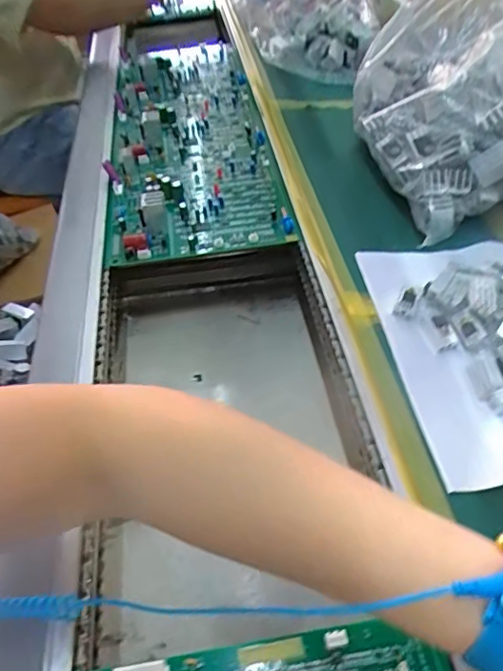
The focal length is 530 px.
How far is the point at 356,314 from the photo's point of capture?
418 mm

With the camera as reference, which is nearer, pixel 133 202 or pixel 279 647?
pixel 279 647

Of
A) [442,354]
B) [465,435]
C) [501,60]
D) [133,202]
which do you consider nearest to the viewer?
[465,435]

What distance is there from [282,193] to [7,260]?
51.0 centimetres

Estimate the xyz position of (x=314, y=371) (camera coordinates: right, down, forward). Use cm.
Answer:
(6.8, 3.8, 56.9)

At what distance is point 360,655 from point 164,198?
465 millimetres

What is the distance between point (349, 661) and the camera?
0.267 m

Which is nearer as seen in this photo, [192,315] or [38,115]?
[192,315]

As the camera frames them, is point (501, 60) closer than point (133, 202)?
Yes

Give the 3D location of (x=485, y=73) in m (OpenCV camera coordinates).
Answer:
(0.216, -0.241, 0.487)

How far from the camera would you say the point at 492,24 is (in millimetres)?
487

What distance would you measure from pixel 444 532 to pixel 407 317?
228mm

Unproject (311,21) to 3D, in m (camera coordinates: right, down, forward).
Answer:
(0.091, -0.482, 0.811)

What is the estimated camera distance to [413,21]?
0.514m

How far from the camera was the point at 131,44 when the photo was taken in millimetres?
868

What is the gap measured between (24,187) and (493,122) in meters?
0.965

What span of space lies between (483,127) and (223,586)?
1.430 ft

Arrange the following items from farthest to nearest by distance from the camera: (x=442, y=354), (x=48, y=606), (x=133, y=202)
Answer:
(x=133, y=202) → (x=442, y=354) → (x=48, y=606)

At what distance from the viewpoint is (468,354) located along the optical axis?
0.388m

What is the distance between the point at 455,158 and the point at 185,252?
0.850 feet

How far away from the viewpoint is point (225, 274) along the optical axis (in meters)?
0.604

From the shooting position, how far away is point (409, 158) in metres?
0.502

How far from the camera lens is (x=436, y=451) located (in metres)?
0.332
